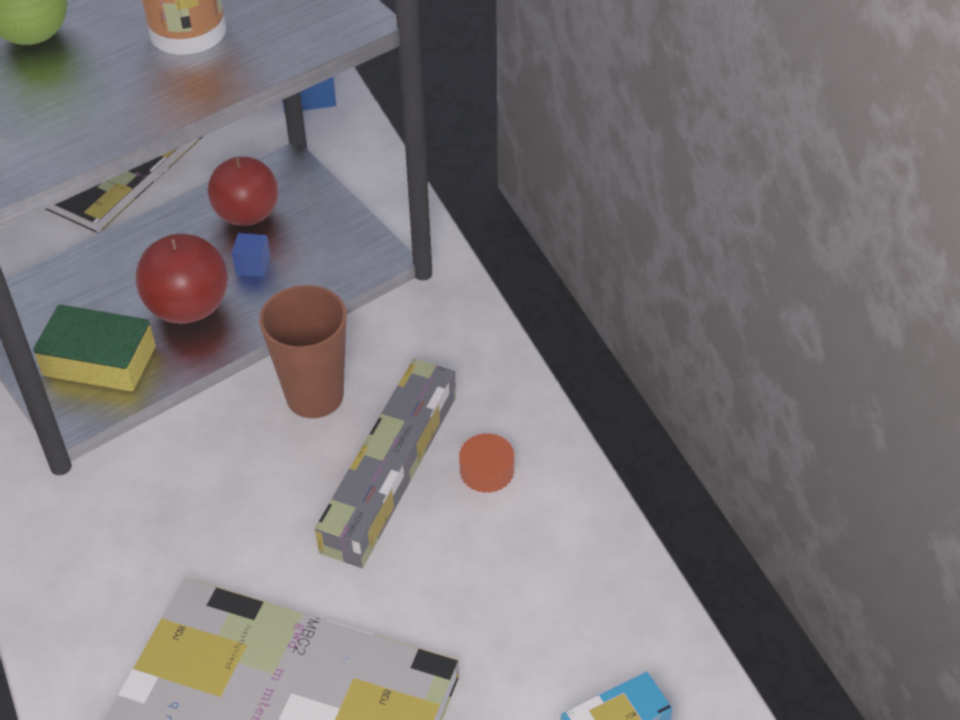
Prompt: Now determine: the cap at x=486, y=462 or point x=774, y=28, which is farther from the camera?
1. the cap at x=486, y=462
2. point x=774, y=28
Response: 2

Prompt: Now determine: point x=477, y=14 or the cup at x=311, y=365, which is farther from the camera?
1. the cup at x=311, y=365
2. point x=477, y=14
Response: 2

Prompt: Now determine: point x=190, y=693 or the block at x=251, y=255, which is farther from the camera?
1. point x=190, y=693
2. the block at x=251, y=255
Response: 2

Prompt: how far the cup at x=311, y=365 from the block at x=251, y=255
1. 0.1 m
2. 0.4 m
3. 0.3 m
4. 0.2 m
Response: 4

